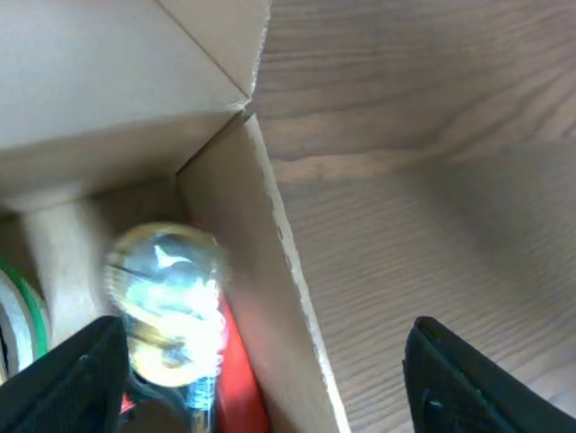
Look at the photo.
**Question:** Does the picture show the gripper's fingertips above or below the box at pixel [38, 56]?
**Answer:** below

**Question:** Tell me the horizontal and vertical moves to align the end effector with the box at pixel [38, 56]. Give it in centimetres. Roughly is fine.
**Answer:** 8 cm left, then 4 cm up

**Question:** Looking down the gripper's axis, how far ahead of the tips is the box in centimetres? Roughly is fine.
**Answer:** 9 cm

